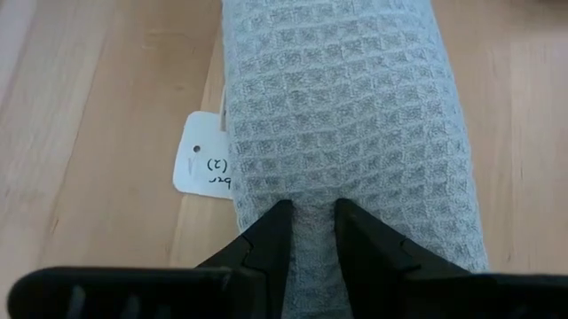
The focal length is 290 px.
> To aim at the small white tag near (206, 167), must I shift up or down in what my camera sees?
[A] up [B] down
A
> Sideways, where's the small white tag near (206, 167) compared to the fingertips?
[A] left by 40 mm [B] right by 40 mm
A
